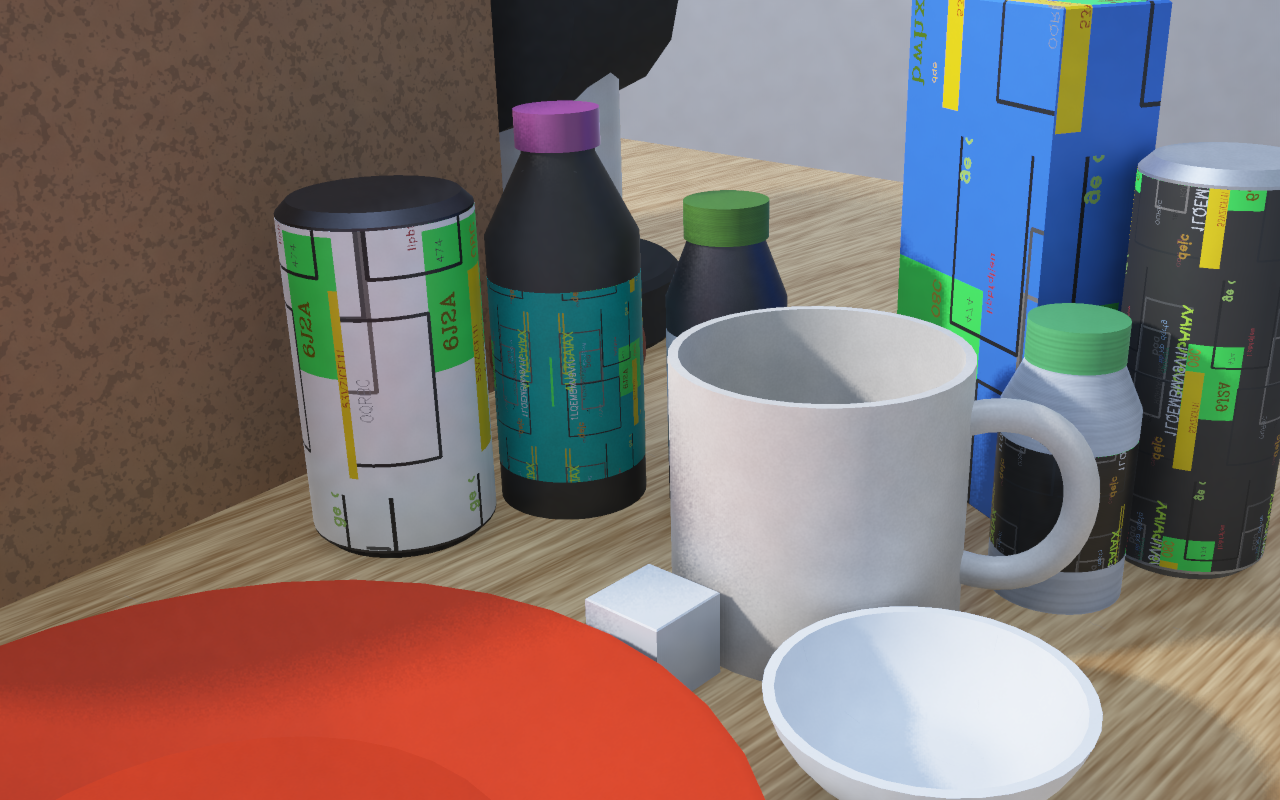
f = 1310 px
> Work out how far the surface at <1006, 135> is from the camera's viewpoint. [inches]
16.8 in
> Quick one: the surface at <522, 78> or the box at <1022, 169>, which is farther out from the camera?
The surface at <522, 78>
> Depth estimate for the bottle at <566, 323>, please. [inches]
17.7 in
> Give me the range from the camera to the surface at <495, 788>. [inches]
12.9 in
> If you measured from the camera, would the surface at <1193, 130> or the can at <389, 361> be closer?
The can at <389, 361>
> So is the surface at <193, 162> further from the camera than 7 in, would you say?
Yep
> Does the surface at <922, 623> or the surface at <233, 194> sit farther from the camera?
The surface at <233, 194>
